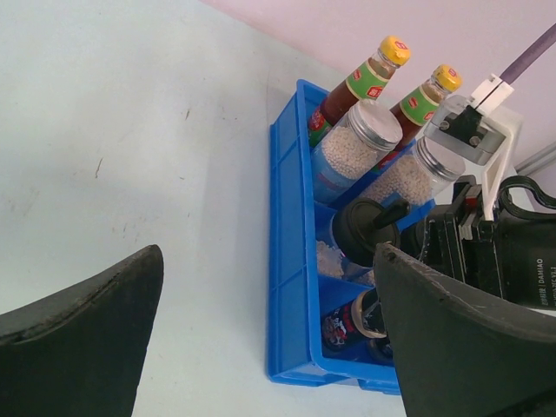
1. depth from camera for the spot at (265,143)
Give it in centimetres.
~50.5 cm
2. depth from camera for the spot at (172,161)
Give it in centimetres.
~41.3 cm
3. depth from camera for the spot at (474,324)
Give it in centimetres.
~7.7 cm
4. depth from camera for the spot at (175,136)
Give it in centimetres.
~43.3 cm
